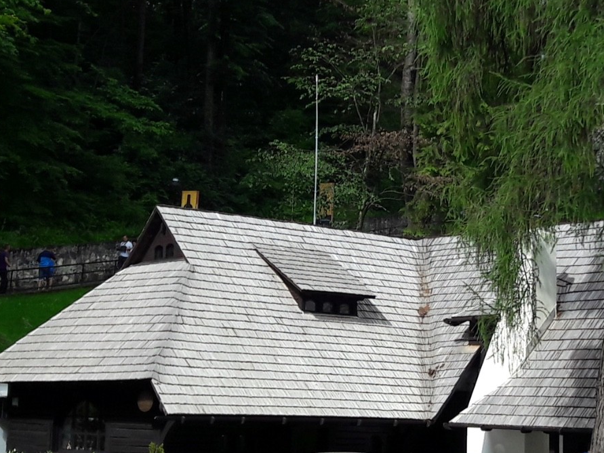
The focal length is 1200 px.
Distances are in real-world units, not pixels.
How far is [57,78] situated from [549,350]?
25424 millimetres

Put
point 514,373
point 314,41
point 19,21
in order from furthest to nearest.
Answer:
point 314,41 → point 19,21 → point 514,373

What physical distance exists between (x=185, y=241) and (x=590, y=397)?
973 centimetres

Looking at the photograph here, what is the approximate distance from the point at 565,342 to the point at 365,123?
2377 centimetres

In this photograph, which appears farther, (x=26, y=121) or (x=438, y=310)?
(x=26, y=121)

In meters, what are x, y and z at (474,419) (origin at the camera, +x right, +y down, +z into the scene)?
(3.46, 3.87, 23.73)

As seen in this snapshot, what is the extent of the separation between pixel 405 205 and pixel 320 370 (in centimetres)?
1956

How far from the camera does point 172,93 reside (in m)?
48.9

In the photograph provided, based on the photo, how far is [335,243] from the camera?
3001cm

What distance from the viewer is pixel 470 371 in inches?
1042

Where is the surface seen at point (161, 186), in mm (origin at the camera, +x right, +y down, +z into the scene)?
(-5200, -1497, 45185)

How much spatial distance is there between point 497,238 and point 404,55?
22.6 m

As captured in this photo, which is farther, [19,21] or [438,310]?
[19,21]

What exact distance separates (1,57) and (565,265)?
865 inches

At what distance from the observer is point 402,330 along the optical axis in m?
28.4

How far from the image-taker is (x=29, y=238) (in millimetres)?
39677

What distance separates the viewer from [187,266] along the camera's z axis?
1031 inches

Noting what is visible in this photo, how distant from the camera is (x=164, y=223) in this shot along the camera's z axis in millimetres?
27118

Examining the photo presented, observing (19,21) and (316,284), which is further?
(19,21)

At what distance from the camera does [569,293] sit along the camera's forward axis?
25.9 m

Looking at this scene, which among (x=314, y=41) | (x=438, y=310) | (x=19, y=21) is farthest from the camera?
(x=314, y=41)

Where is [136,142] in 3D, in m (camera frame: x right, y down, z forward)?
(-6.02, -3.08, 44.49)

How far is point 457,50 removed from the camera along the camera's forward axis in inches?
783
